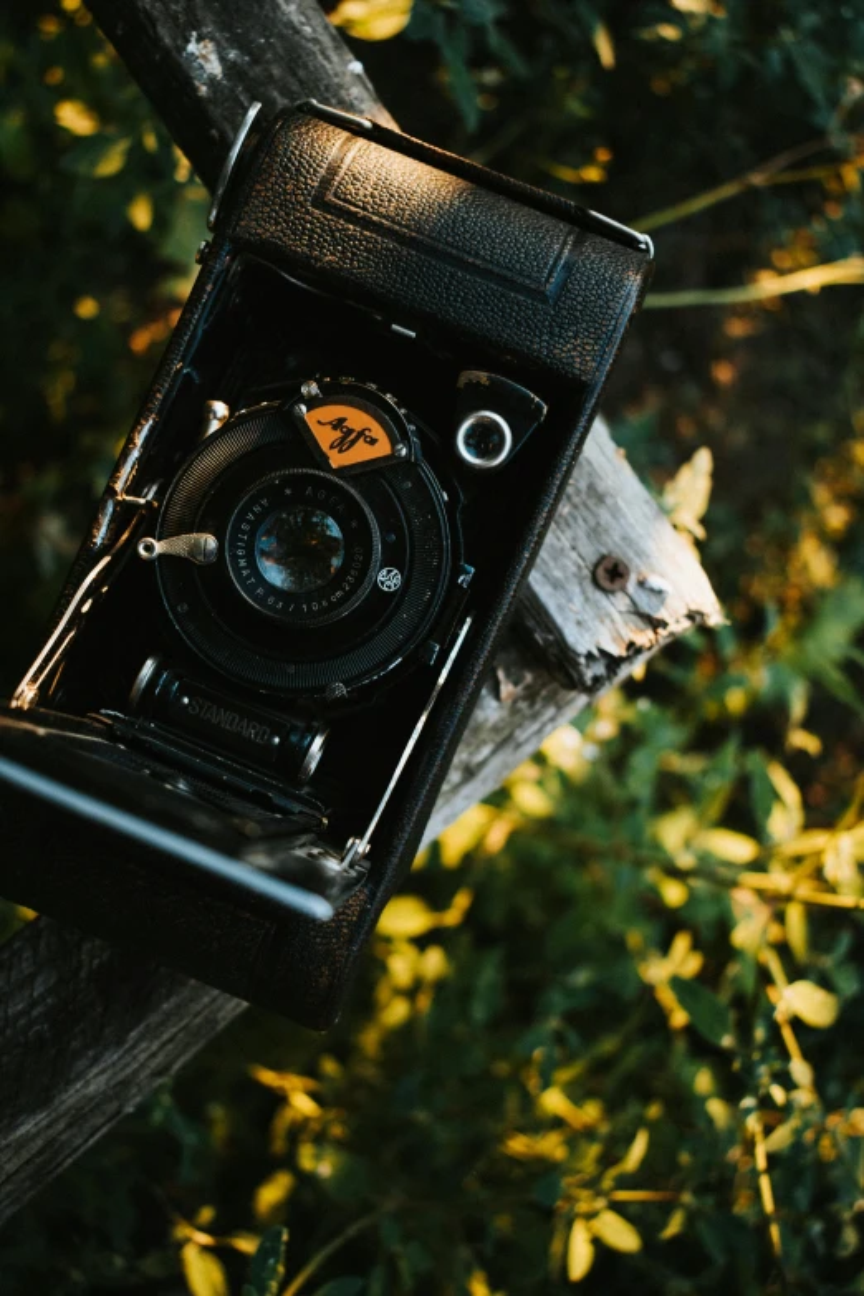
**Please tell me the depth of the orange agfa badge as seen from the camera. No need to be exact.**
0.34m.

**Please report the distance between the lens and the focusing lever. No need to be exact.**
0.33m.

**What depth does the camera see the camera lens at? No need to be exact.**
0.34m.

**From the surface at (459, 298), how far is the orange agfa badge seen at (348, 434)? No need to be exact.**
0.04m.

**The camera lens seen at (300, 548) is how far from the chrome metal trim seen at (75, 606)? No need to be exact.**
0.05m.

